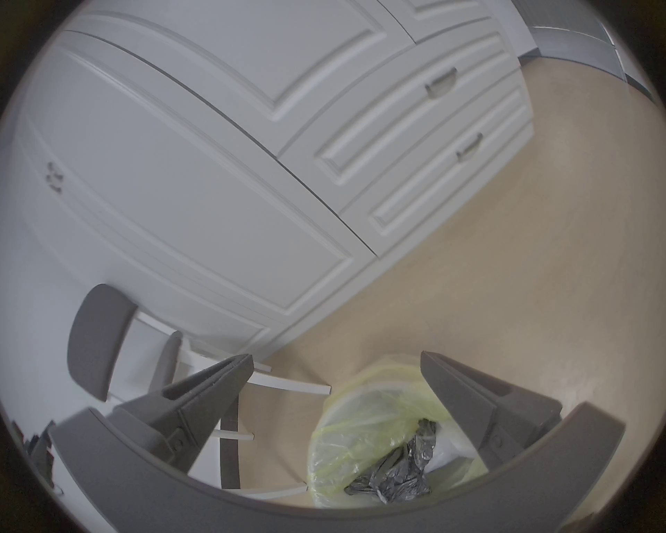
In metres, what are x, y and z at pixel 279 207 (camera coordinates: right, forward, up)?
(-0.118, 0.376, 0.130)

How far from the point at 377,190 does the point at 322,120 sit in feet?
0.635

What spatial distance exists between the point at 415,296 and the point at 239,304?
527 mm

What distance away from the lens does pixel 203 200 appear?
12.70 inches

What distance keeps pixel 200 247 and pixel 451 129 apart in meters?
0.680

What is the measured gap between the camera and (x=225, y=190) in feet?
1.065

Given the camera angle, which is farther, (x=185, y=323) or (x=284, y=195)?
(x=185, y=323)

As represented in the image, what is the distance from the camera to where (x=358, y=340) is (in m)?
0.513

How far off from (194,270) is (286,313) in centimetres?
31.8

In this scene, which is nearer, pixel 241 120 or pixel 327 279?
pixel 241 120

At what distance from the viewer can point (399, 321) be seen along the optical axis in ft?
1.504

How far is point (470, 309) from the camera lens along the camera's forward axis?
0.342 meters

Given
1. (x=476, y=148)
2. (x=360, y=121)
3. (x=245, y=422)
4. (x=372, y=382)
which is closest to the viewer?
(x=372, y=382)

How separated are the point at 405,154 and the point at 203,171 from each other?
434mm

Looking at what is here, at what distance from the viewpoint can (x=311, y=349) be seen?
62.4 cm

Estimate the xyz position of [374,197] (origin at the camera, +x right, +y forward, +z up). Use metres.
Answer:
(0.099, 0.404, 0.164)

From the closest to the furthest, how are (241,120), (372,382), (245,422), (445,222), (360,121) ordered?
(372,382)
(241,120)
(360,121)
(445,222)
(245,422)

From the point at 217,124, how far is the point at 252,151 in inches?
3.48

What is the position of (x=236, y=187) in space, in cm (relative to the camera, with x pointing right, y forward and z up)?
(-20.0, 32.7, 16.4)

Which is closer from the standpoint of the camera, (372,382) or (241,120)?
(372,382)

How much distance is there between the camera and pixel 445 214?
48.6 centimetres

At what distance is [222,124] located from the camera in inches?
9.67

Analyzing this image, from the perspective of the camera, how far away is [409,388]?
0.520 feet
